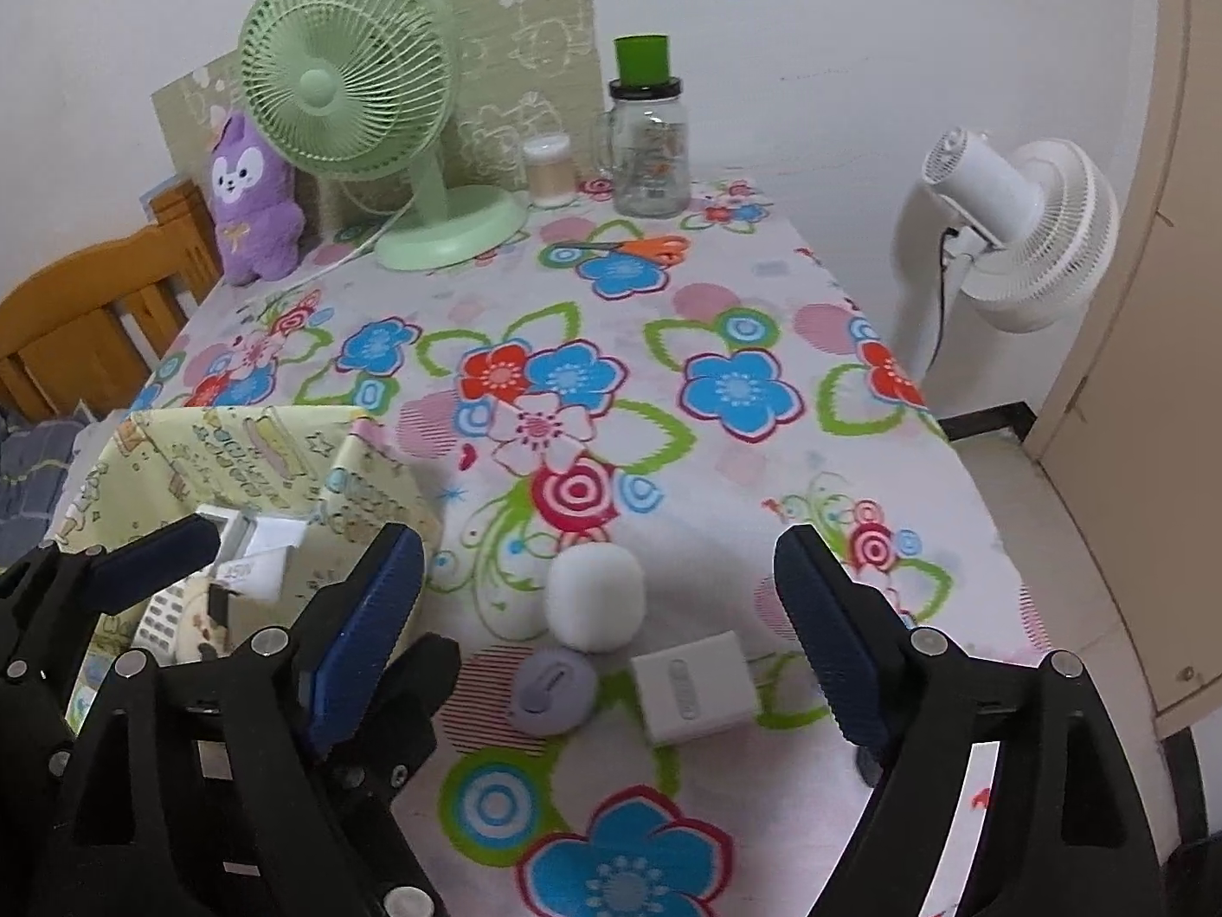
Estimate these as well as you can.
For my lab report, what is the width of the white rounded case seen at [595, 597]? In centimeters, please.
4.6 centimeters.
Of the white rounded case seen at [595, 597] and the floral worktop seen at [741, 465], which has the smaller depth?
The white rounded case.
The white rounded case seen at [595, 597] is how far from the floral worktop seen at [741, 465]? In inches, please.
4.6 inches.
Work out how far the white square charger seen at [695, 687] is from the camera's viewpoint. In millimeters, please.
185 millimeters.
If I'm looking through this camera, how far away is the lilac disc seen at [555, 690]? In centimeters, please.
20.3 centimeters.
